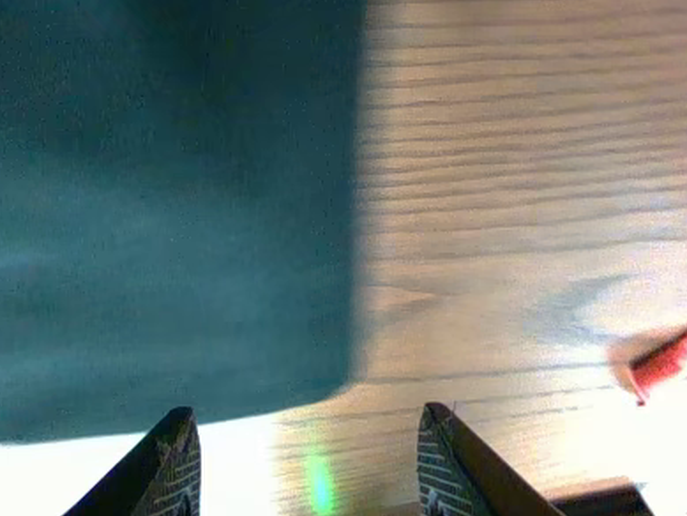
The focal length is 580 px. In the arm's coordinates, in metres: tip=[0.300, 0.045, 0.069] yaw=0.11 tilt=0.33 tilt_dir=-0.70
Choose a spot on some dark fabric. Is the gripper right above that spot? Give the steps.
Dark fabric: pixel (53, 99)
Going straight down, the gripper lands at: (238, 187)
Gap right in the picture ≈ -0.041 m
Gap up in the picture ≈ 0.030 m
Picture right, in the arm's axes = (cos(yaw), sin(yaw)) = (cos(0.11), sin(0.11)) = (0.994, 0.110)
Picture up, in the arm's axes = (-sin(yaw), cos(yaw)) = (-0.110, 0.994)
Move = gap right × picture right + gap up × picture up = -0.041 × (0.994, 0.110) + 0.030 × (-0.110, 0.994) = (-0.044, 0.025) m
Goal = tip + move = (0.300, 0.045) + (-0.044, 0.025) = (0.256, 0.070) m
Distance to move = √((-0.044)² + 0.025²) = 0.051 m
Lined up (within 0.02 m)? 0.051 ≥ 0.02, so no
